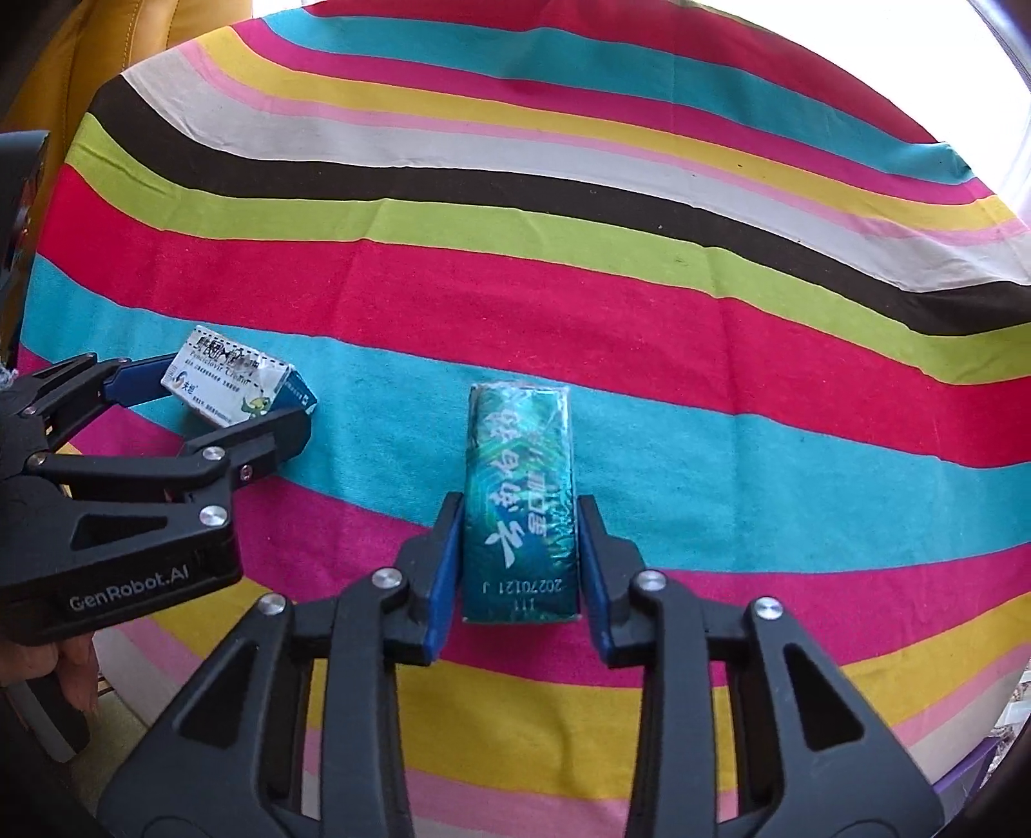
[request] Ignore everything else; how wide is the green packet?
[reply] approx. 2.9 cm
